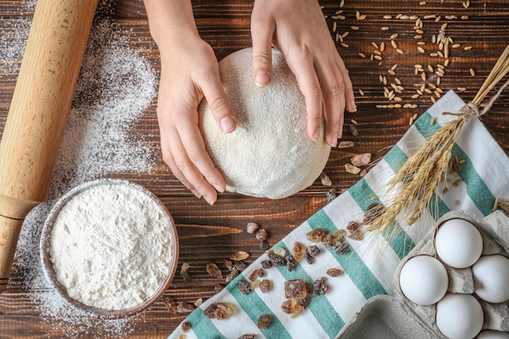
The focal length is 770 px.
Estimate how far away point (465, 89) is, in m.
0.795
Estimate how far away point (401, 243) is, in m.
0.776
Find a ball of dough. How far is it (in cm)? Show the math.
Location: (263, 132)
Edges: (238, 51), (284, 196)
Span in the image = √((284 - 238)² + (196 - 51)²) = 152 px
Actual span ≈ 13.5 cm
Distance from the camera = focal length · actual span / span in the image = 770 · 13.5 / 152 = 68.4 cm
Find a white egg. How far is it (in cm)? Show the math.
Location: (424, 280)
Edges: (407, 261), (440, 298)
Span in the image = √((440 - 407)² + (298 - 261)²) = 50 px
Actual span ≈ 4.5 cm
Distance from the camera = focal length · actual span / span in the image = 770 · 4.5 / 50 = 69.3 cm
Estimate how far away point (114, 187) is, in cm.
74.5
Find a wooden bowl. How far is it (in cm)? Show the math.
Location: (63, 289)
Edges: (46, 219), (168, 284)
Span in the image = √((168 - 46)² + (284 - 219)²) = 138 px
Actual span ≈ 13.2 cm
Distance from the camera = focal length · actual span / span in the image = 770 · 13.2 / 138 = 73.7 cm
